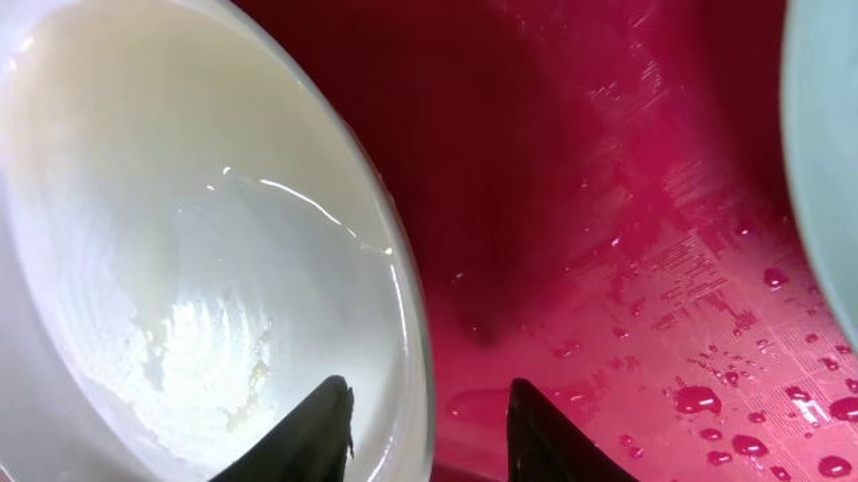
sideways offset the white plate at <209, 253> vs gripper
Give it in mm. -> Left 58 millimetres
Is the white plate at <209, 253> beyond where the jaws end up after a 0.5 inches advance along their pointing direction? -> Yes
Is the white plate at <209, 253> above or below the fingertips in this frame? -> Above
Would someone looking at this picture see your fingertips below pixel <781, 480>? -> No
